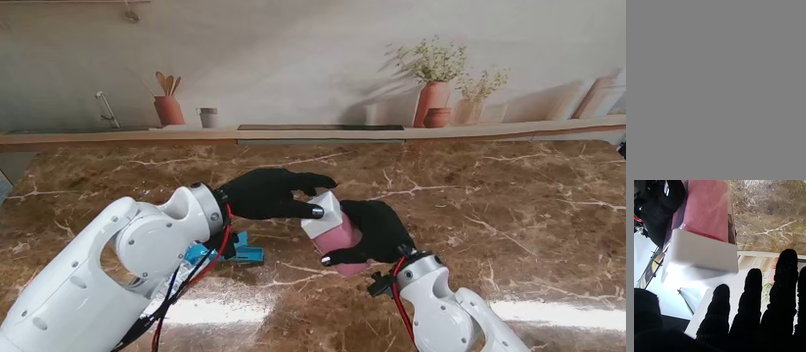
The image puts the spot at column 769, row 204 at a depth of 335 mm.
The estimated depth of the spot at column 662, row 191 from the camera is 124 mm.
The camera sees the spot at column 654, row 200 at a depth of 143 mm.
